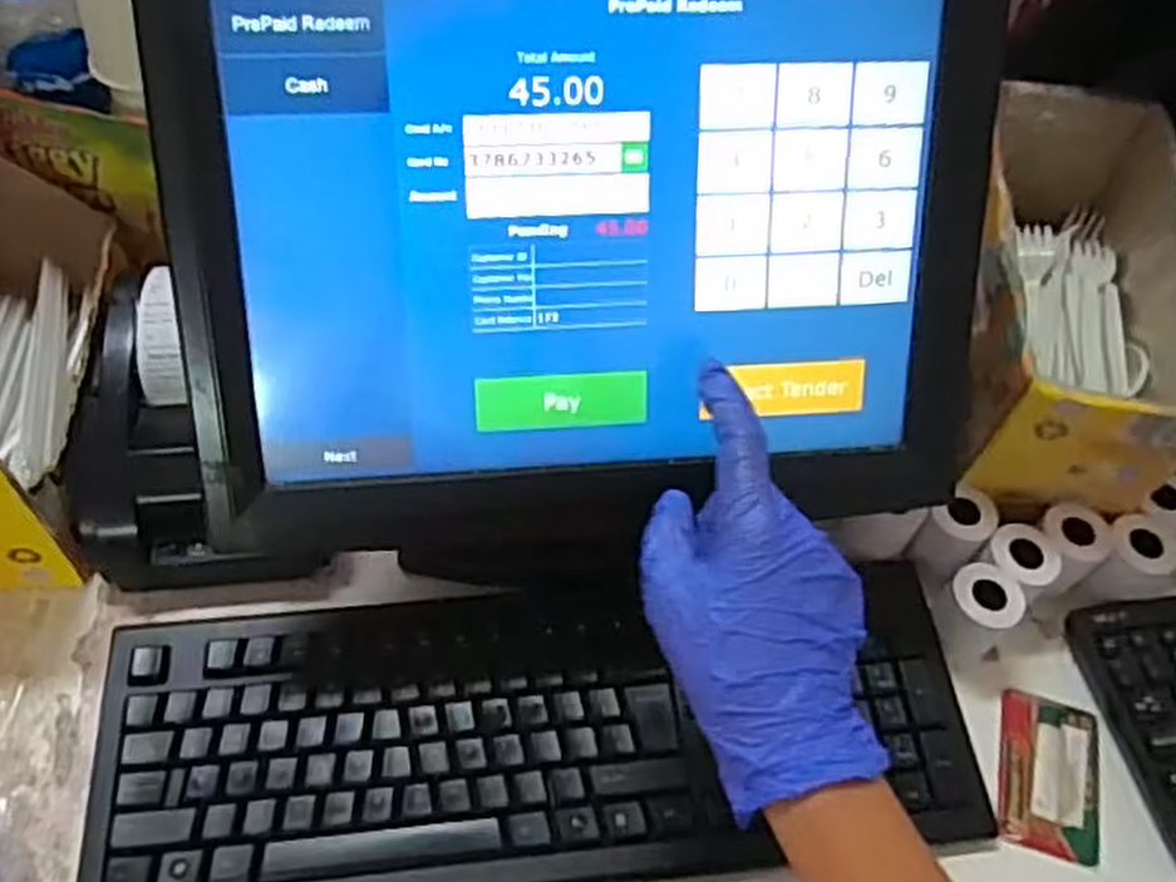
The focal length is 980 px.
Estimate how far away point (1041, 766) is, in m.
0.528
